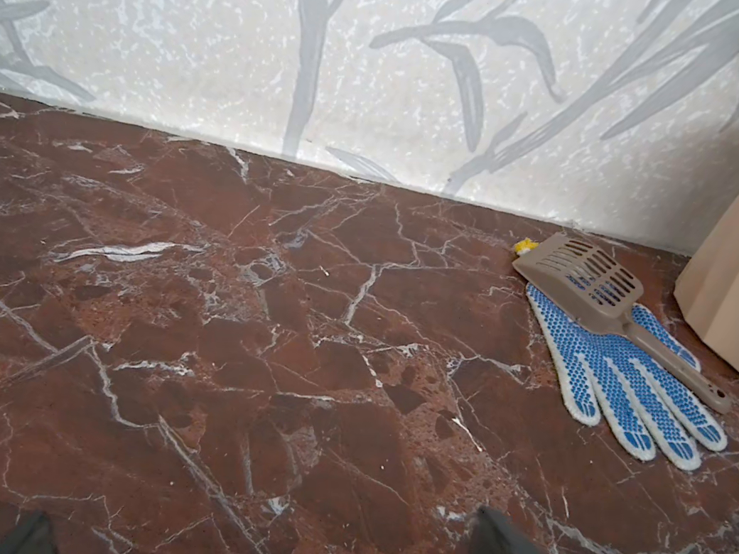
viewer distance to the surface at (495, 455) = 37.5cm.
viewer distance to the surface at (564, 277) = 50.3cm.
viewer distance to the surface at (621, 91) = 57.1cm.
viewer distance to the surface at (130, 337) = 32.5cm.
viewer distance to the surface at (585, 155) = 61.5cm.
